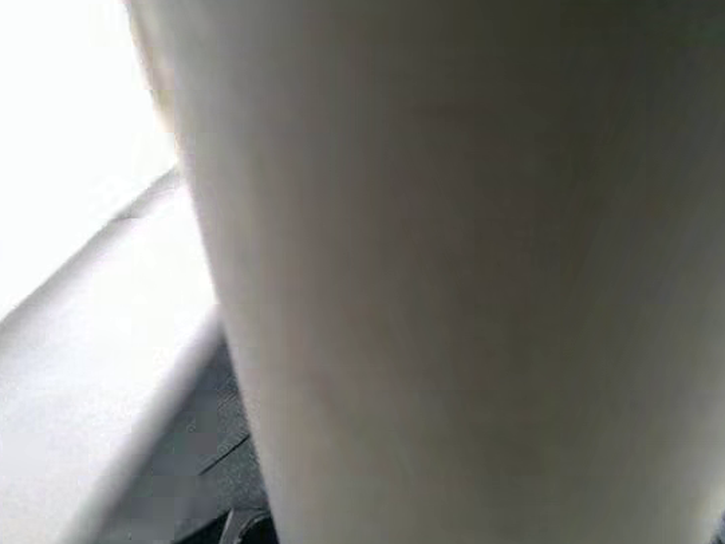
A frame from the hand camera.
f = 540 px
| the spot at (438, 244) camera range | 4 centimetres |
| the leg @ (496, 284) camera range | 4 centimetres |
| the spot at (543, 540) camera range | 5 centimetres |
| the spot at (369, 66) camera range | 4 centimetres |
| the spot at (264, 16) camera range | 4 centimetres |
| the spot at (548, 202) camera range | 4 centimetres |
